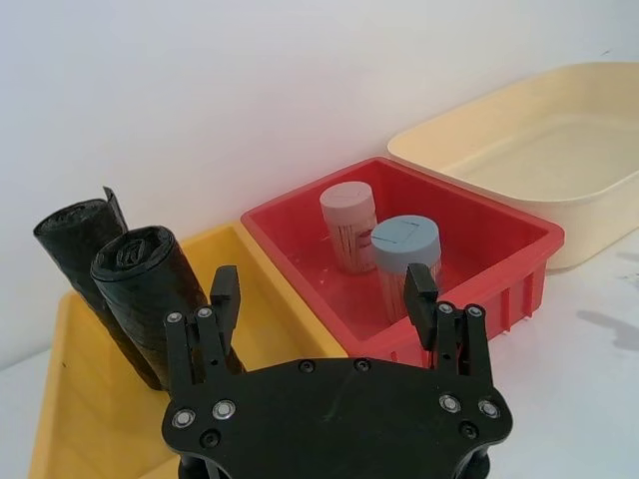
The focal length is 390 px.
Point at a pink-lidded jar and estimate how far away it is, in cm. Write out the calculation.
Position in the image: (346, 202)
Opposite edges: (343, 182), (362, 271)
Size in the image = √((362 - 343)² + (271 - 182)²) = 91 px
True size ≈ 9.3 cm
Depth = focal length · true size / size in the image = 390 · 9.3 / 91 = 39.9 cm
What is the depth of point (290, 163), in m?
0.473
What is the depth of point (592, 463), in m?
0.224
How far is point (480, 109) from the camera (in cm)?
54.4
